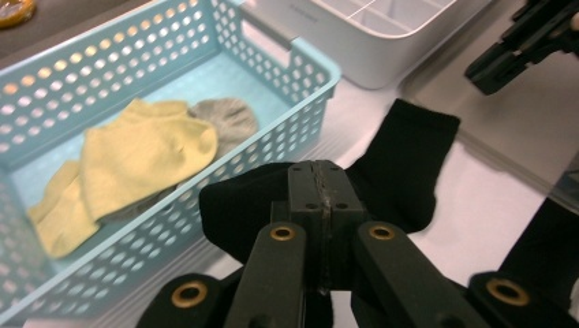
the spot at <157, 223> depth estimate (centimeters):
20
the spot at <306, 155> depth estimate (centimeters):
30
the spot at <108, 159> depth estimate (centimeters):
26
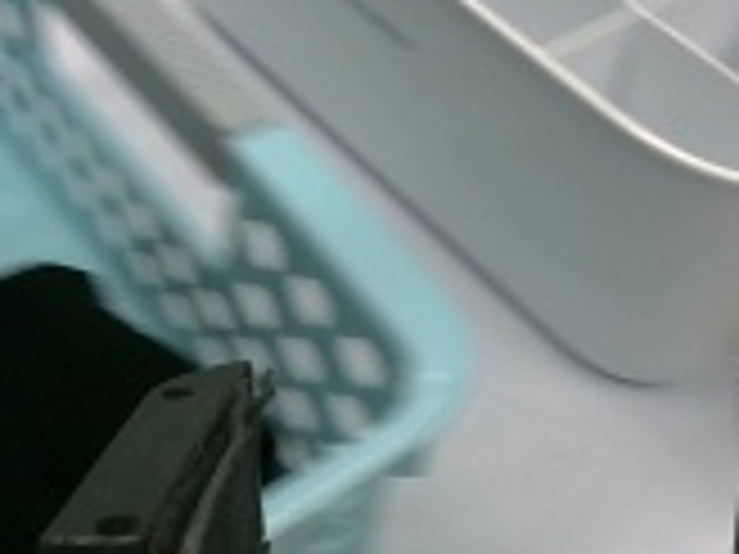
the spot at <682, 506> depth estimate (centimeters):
22
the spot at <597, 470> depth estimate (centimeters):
23
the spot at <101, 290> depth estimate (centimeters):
25
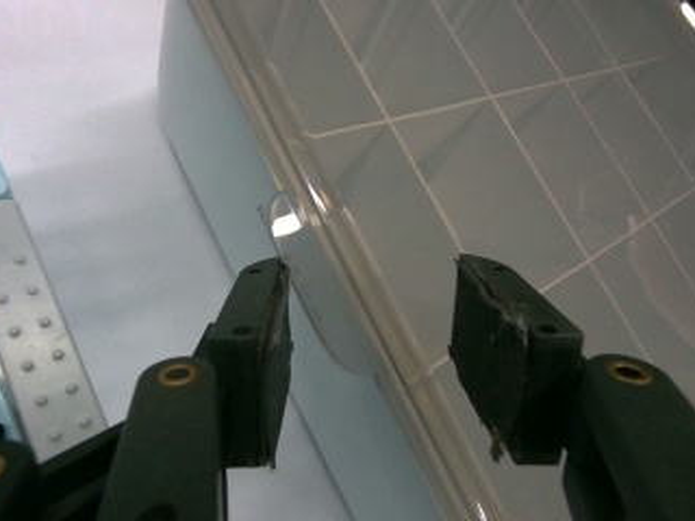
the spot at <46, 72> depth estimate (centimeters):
18
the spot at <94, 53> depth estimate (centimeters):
19
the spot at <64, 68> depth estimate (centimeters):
18
